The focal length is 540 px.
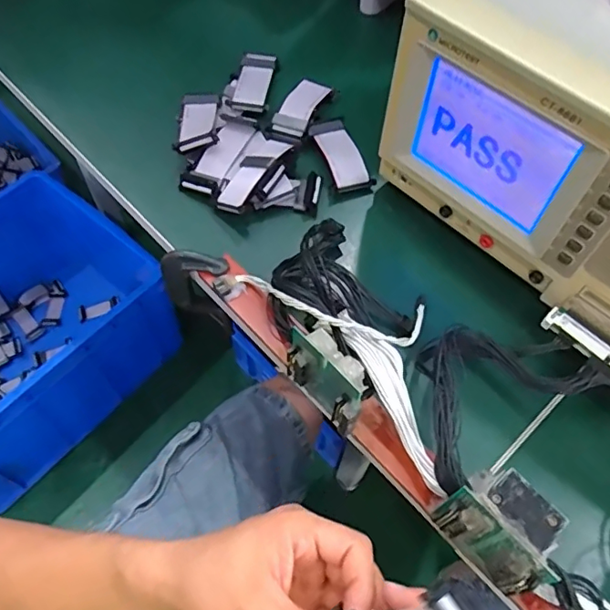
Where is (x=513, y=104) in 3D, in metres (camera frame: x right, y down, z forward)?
(0.137, -0.132, 0.354)

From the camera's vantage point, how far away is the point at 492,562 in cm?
32.0

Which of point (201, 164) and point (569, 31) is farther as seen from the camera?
point (201, 164)

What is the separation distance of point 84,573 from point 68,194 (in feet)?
3.564

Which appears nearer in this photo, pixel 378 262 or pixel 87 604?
pixel 87 604

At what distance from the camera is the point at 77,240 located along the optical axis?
1316mm

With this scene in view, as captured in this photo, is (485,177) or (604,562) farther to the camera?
(485,177)

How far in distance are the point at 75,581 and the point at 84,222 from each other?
1099 mm

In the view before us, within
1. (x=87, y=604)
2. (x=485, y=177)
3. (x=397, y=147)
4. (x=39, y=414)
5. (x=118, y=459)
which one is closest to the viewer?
(x=87, y=604)

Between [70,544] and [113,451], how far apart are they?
83.9 centimetres

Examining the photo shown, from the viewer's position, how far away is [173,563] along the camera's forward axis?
30.6cm

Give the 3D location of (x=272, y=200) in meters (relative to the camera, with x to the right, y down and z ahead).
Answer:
(-0.030, -0.096, 0.488)

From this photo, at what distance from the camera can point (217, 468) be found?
57.4cm

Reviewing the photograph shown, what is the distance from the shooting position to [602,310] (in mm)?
397

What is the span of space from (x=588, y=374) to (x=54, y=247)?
1.253 metres

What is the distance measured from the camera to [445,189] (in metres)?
0.455

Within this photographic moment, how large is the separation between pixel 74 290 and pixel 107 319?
1.456 ft

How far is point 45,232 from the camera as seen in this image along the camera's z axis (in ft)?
4.189

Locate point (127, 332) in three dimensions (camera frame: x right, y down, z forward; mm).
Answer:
(-343, 53, 1031)

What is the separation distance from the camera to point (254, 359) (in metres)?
1.214

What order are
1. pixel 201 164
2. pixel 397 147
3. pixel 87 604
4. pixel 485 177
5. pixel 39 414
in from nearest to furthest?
pixel 87 604 < pixel 485 177 < pixel 397 147 < pixel 201 164 < pixel 39 414

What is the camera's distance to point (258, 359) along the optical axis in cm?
121.6

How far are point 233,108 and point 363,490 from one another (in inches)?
31.71
